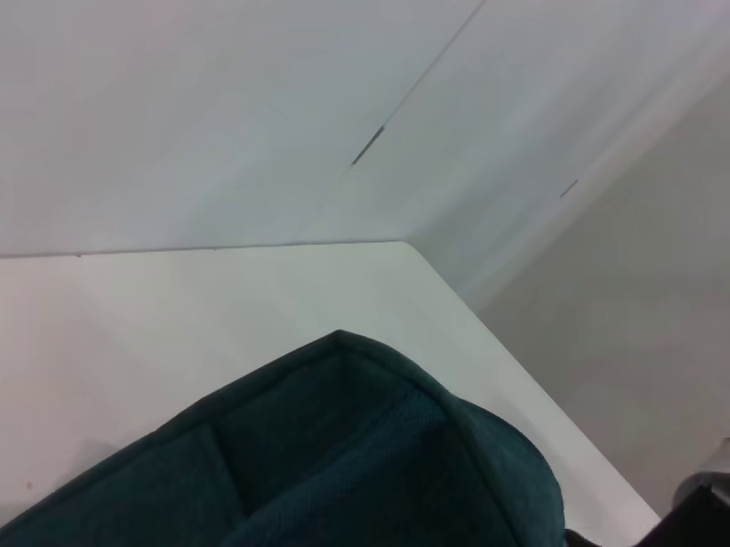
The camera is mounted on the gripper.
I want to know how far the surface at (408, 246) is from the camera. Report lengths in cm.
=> 89.0cm
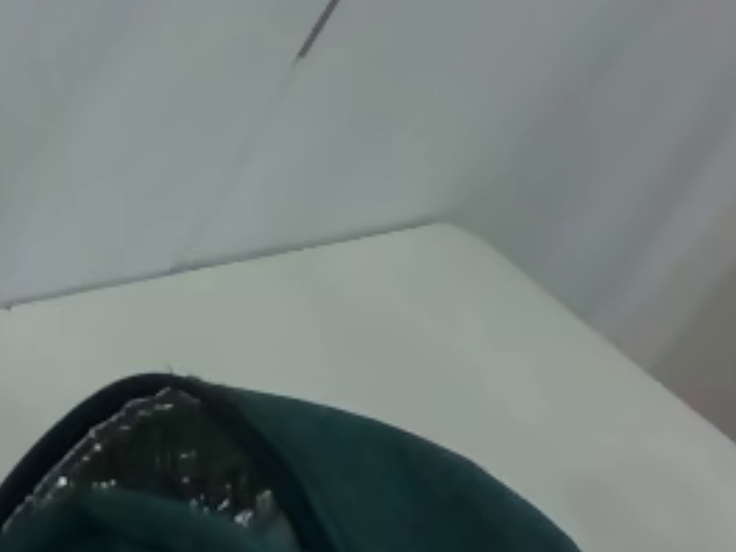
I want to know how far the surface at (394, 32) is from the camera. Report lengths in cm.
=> 67.3cm
